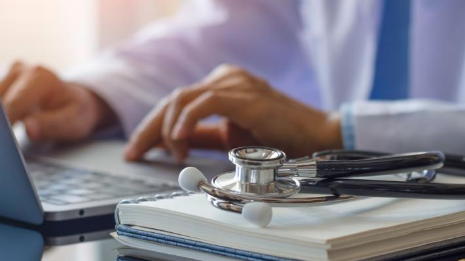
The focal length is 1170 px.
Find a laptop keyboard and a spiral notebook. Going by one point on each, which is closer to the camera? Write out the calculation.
Laptop keyboard: at (87, 184), depth ≈ 85.0 cm
Spiral notebook: at (343, 224), depth ≈ 58.3 cm
Comparison: 58.3 < 85.0
Closer to the camera: spiral notebook
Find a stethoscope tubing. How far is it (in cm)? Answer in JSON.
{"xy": [421, 190], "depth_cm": 62.1}
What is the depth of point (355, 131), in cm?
100.6
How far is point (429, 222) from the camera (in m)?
0.598
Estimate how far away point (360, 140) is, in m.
1.007
